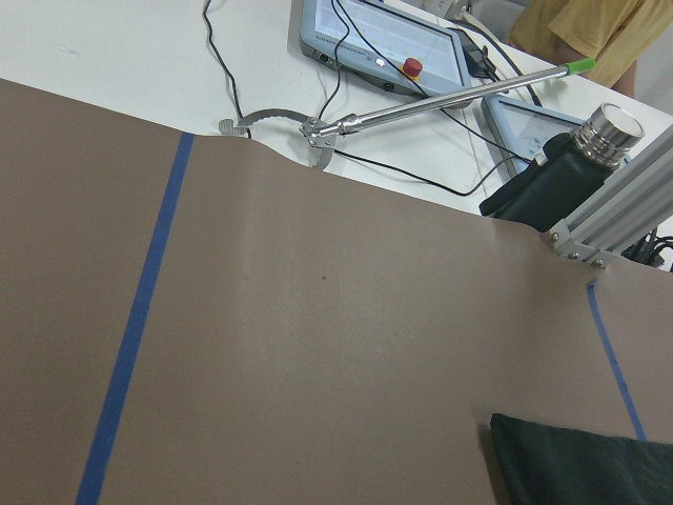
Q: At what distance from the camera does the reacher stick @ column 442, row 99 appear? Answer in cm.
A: Approx. 73.2cm.
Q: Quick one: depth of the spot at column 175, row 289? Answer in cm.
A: Approx. 31.8cm.
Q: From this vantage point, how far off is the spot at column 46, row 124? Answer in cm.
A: Approx. 35.6cm.
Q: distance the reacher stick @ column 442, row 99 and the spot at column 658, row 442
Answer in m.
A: Approx. 0.521m.
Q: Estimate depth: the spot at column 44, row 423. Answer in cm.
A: Approx. 24.9cm.
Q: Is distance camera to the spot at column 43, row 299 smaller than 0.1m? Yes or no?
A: No.
